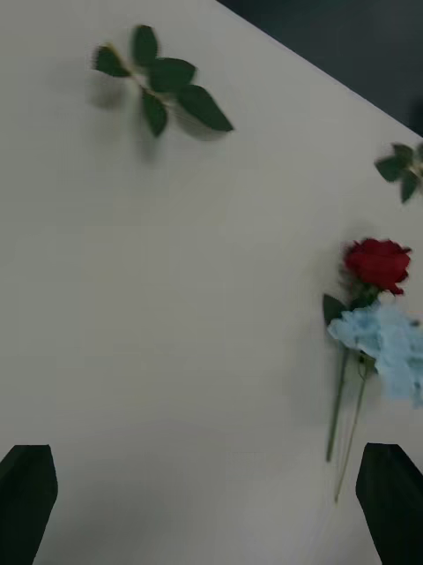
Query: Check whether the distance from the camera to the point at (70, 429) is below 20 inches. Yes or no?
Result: Yes
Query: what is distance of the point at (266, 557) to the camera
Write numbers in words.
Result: Sixteen inches
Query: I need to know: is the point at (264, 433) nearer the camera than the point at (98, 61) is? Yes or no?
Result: No
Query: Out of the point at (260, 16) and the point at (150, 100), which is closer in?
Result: The point at (150, 100)
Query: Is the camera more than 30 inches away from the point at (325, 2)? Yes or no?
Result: Yes
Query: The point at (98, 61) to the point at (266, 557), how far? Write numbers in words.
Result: Twenty-two inches
